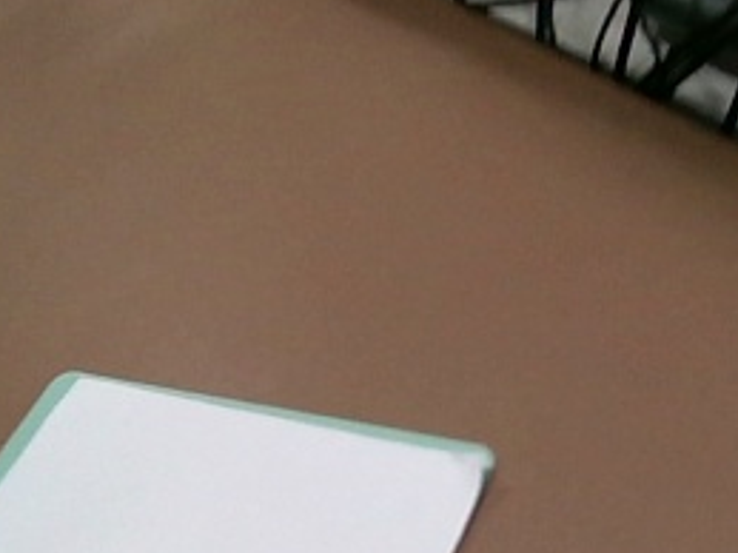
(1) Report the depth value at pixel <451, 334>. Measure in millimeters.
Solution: Roughly 446 mm.
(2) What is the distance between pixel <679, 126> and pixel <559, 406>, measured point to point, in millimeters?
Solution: Roughly 161 mm.
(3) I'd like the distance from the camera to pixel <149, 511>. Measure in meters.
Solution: Roughly 0.429 m.
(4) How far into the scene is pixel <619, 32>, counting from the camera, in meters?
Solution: Roughly 0.562 m.
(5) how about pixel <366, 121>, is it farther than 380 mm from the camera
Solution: Yes.
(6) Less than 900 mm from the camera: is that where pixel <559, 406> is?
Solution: Yes.
